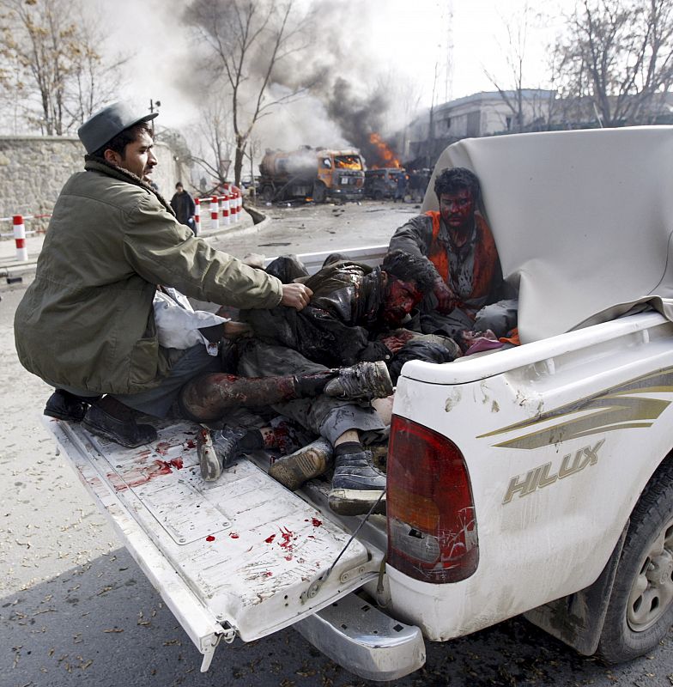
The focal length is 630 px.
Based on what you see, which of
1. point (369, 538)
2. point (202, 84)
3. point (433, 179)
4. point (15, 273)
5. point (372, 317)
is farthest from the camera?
point (202, 84)

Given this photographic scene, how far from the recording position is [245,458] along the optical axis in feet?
9.09

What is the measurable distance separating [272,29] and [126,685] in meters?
47.2

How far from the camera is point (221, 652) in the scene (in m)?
2.86

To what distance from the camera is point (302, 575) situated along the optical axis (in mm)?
1910

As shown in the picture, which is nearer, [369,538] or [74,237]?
[369,538]

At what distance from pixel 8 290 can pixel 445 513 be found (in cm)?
1081

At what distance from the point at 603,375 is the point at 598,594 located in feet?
3.05

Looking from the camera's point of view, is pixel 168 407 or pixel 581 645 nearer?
pixel 581 645

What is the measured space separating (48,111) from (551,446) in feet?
97.0

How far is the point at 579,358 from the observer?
2.03 m

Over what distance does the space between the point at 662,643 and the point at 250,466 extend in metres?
2.04

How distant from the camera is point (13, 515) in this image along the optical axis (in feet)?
12.7

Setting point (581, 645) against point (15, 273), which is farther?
point (15, 273)

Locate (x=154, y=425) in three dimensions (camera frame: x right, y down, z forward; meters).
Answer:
(-0.90, 0.41, 3.10)

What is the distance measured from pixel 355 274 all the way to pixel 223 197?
1777cm

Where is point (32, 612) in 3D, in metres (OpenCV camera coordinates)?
(-1.49, 1.32, 3.07)

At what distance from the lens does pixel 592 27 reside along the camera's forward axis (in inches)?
795

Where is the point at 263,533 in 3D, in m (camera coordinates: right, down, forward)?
(-0.25, 0.65, 2.15)

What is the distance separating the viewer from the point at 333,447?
104 inches

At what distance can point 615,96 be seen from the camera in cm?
2311

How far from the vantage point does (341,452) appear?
8.48 ft

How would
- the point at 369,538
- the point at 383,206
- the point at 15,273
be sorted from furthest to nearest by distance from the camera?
the point at 383,206
the point at 15,273
the point at 369,538
